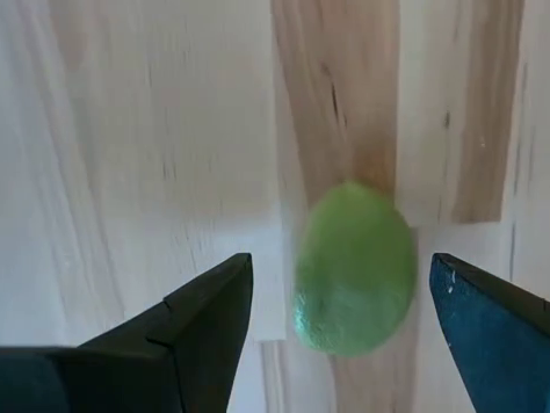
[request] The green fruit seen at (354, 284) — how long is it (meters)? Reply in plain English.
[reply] Along its longest axis, the green fruit seen at (354, 284) measures 0.055 meters.
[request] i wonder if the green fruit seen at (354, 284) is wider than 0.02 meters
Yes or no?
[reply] Yes
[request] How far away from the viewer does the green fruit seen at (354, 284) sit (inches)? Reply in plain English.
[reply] From the viewpoint of this photo, the green fruit seen at (354, 284) is 4.5 inches away.
